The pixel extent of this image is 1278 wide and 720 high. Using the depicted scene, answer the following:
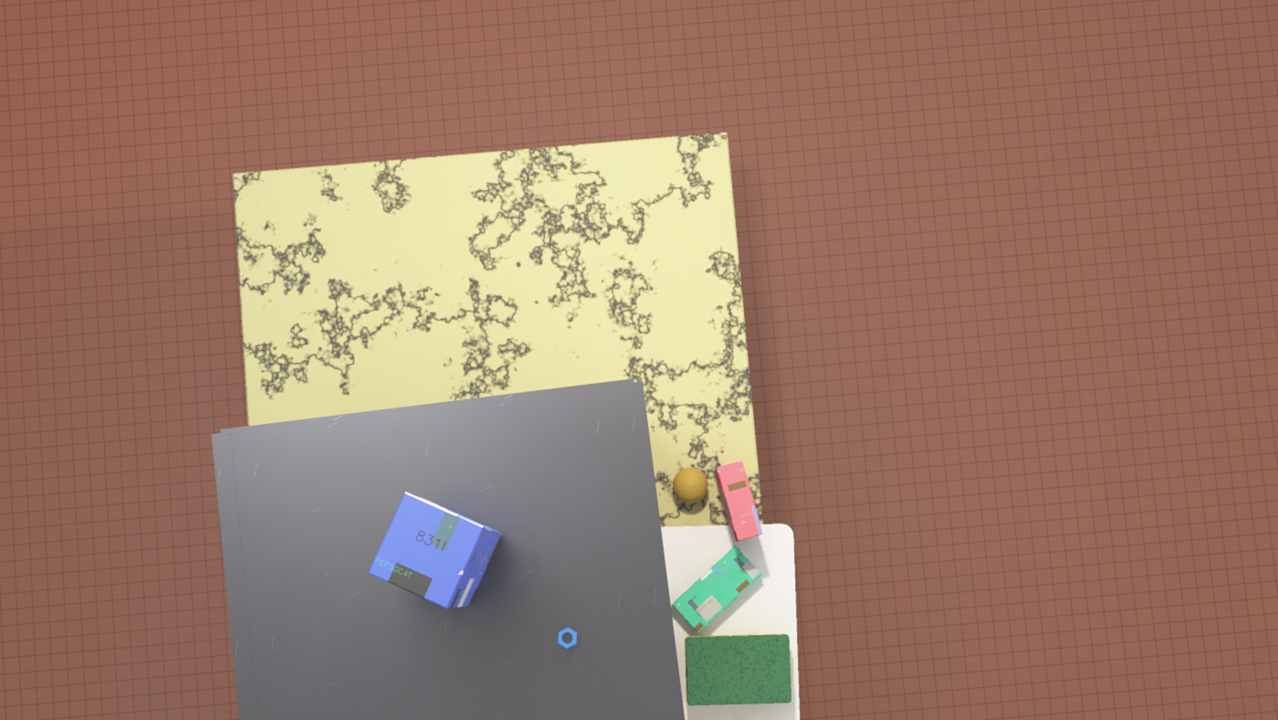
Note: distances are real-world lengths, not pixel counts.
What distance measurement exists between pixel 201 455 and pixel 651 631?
4.768 ft

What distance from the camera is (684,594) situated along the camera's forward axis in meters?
2.095

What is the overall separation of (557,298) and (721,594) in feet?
1.256

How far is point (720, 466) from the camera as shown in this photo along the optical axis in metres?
2.057

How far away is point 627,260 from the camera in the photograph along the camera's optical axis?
85.08 inches

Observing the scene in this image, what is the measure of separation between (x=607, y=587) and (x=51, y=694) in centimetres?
153.9

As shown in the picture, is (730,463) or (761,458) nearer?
(730,463)

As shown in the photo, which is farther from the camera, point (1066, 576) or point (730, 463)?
point (1066, 576)

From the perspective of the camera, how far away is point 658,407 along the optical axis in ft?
7.025

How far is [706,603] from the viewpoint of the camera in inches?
82.43

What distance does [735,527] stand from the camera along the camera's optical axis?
6.721ft

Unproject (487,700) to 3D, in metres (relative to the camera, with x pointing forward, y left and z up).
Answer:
(1.702, 0.136, -0.306)

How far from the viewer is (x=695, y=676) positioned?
207.0 centimetres

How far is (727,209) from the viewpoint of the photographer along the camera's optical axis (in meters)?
2.168

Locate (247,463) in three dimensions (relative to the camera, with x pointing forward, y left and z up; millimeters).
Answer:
(1728, 358, -95)

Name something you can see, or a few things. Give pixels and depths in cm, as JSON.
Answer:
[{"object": "ball", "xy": [690, 485], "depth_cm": 209.1}]

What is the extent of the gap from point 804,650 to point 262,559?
4.563ft

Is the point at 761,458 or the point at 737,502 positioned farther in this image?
the point at 761,458
